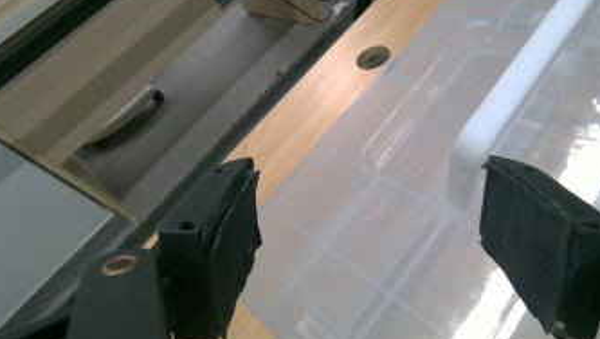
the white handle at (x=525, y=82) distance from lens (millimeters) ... 139
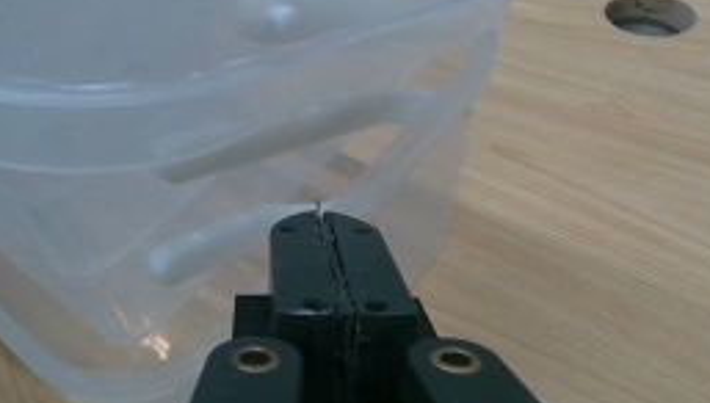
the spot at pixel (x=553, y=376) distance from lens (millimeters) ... 236
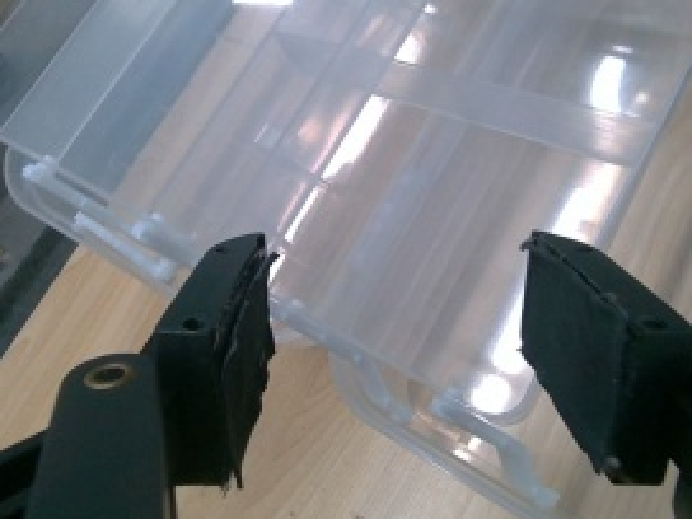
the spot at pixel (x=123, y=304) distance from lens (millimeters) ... 395
